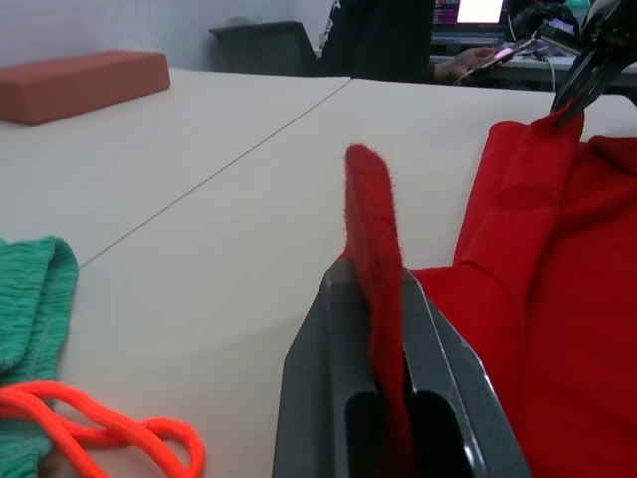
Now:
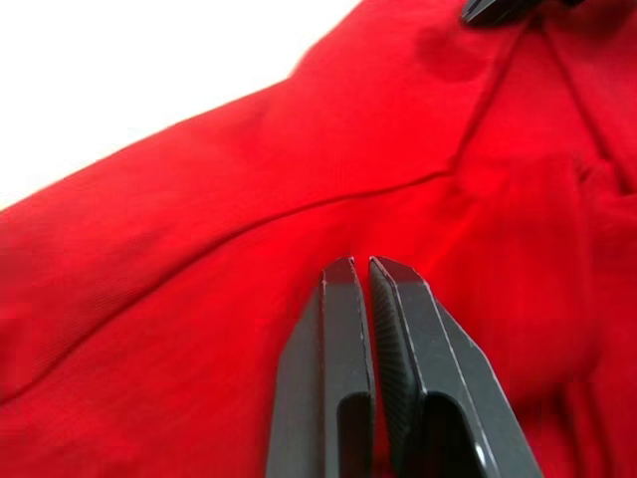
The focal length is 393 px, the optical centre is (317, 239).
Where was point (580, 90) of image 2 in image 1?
out of view
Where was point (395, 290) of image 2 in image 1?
moved
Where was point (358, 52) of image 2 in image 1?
[533, 263]
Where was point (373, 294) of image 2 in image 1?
moved
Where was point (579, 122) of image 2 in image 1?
out of view
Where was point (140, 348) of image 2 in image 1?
out of view
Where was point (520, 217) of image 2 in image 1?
out of view
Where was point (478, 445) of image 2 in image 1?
on the gripper
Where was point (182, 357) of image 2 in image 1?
out of view
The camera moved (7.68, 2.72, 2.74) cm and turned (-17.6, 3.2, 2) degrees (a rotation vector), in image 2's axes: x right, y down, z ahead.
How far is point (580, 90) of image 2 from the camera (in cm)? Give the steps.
Same point in image 1: out of view, so can't triangulate
Depth: about 15.4 cm
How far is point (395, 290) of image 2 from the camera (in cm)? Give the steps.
Same point in image 1: it moved, so can't triangulate
Depth: about 7.4 cm
